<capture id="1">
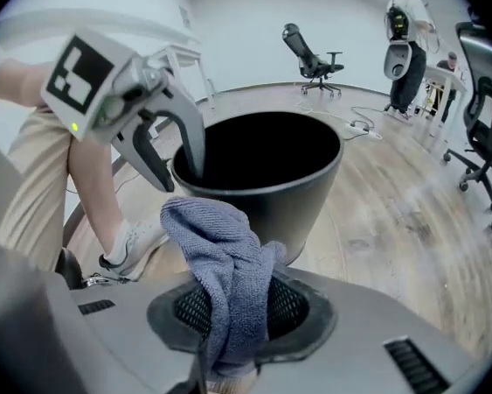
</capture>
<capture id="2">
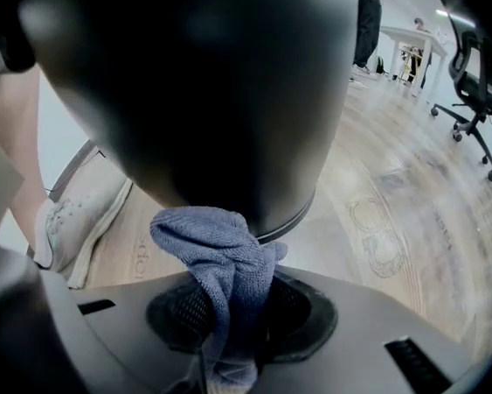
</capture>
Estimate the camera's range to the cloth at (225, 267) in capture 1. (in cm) 7.3 centimeters
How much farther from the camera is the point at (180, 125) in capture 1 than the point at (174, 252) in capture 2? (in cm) 5.6 centimeters
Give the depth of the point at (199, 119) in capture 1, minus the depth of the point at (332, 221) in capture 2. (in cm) -2.1 centimeters
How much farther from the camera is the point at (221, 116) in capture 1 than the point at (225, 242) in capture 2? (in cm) 113.8 centimeters
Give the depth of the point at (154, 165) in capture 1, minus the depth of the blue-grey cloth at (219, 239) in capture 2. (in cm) 6.5 centimeters
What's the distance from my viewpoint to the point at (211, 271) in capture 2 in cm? 7.0 centimeters
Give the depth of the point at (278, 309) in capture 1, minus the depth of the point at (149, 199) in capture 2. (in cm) -15.0 centimeters
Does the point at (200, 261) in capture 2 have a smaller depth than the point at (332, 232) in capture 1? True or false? true
